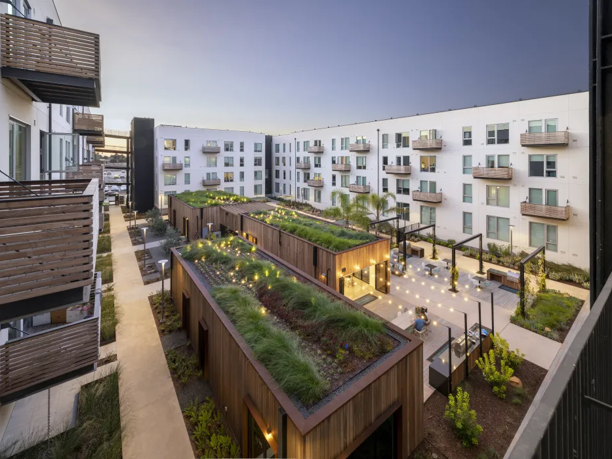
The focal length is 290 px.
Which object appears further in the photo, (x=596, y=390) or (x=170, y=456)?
(x=170, y=456)

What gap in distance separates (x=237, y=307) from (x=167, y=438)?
311cm

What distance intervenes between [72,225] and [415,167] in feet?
79.6

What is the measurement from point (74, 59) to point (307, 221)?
11614mm

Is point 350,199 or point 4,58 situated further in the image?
point 350,199

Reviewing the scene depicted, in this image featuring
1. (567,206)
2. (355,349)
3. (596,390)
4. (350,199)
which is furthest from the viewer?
(350,199)

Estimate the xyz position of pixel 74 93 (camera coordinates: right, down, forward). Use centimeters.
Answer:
(-611, -360, 774)

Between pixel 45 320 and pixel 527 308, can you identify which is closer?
pixel 45 320

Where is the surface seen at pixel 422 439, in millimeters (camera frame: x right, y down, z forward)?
(2528, 4543, 6303)

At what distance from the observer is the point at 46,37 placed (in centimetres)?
640

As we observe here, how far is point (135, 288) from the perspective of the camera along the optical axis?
14262mm

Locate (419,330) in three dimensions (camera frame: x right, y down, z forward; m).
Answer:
(3.93, 3.50, 10.08)

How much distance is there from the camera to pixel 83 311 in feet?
33.9

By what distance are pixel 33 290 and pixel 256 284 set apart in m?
5.05

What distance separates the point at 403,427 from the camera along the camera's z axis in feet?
18.5

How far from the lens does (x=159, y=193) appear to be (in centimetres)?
3374

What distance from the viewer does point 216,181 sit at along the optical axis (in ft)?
121

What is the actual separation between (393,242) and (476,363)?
523 inches

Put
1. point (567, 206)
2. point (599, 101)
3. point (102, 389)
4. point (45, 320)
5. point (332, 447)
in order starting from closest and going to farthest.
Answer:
point (599, 101)
point (332, 447)
point (102, 389)
point (45, 320)
point (567, 206)

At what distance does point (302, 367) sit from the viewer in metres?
4.99

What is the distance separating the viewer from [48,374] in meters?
6.39

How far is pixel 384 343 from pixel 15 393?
7634 millimetres

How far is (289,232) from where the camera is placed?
47.5 ft
